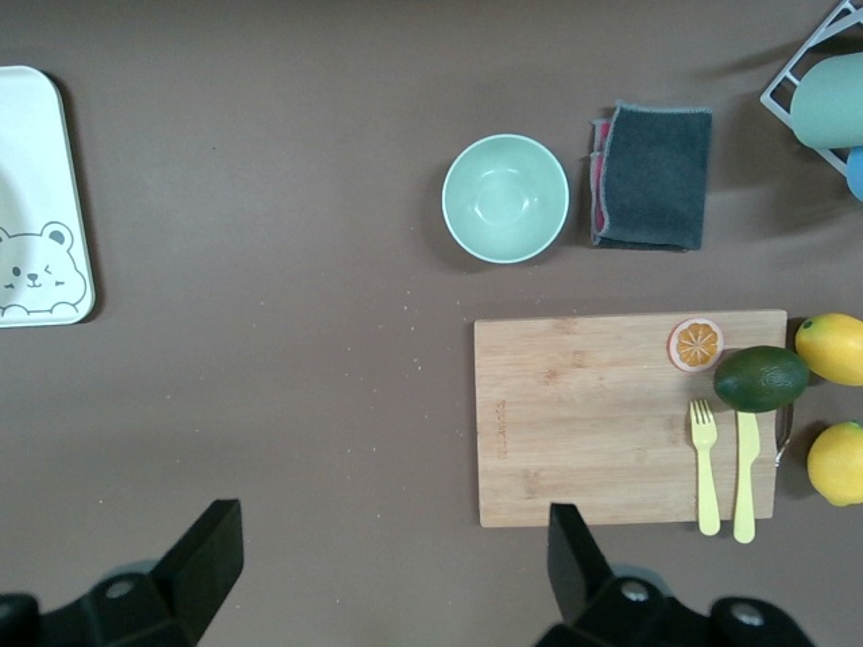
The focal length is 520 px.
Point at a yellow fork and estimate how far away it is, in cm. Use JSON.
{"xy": [699, 410], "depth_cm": 55.5}
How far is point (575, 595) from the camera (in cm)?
11.9
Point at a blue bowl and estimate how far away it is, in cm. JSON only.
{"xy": [504, 185], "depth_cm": 52.5}
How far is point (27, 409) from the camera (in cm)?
59.9
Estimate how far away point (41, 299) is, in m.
0.574
